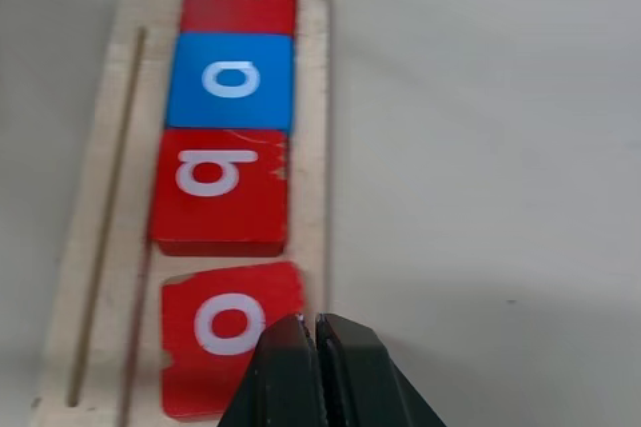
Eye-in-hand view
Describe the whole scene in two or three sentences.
A wooden tray holding a column of red and blue tiles with white letters rests on a pale, plain surface. The nearest red tile sits slightly askew, apart from the others. Dark gripper fingers reach in from the bottom edge of the view.
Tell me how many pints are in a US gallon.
Eight pints
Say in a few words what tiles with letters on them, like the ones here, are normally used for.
Learning letters and spelling words
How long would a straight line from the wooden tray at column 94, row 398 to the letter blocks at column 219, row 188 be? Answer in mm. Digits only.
54
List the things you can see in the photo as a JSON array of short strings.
["wooden tray", "blue letter tile", "red letter tiles", "black gripper fingers", "pale tabletop"]
